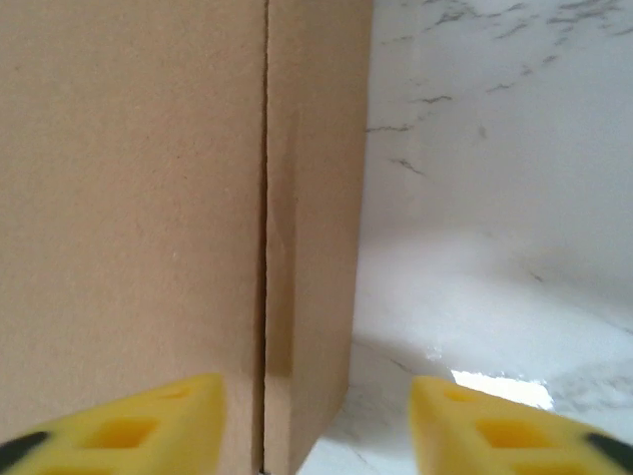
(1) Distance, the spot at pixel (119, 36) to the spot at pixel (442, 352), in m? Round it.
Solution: 0.13 meters
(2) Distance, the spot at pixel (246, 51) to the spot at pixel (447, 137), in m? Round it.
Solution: 0.07 meters
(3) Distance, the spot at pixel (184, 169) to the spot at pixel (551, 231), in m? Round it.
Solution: 0.10 meters
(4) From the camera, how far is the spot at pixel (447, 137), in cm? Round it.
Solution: 12 centimeters
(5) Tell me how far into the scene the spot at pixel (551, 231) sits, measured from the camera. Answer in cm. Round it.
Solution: 11 centimeters
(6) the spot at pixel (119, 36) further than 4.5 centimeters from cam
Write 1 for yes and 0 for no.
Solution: 1
